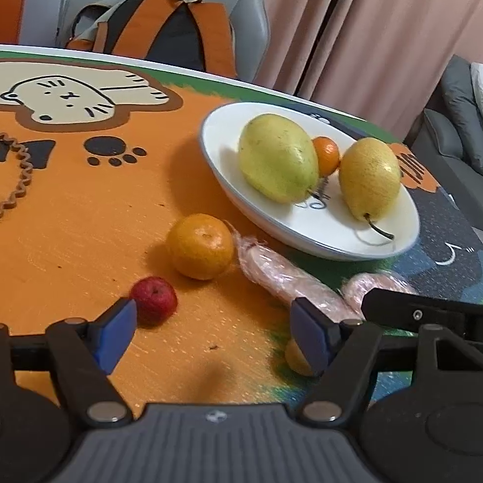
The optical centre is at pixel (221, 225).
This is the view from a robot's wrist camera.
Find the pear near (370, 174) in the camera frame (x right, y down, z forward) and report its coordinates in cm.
13.2, -3.6, 29.0
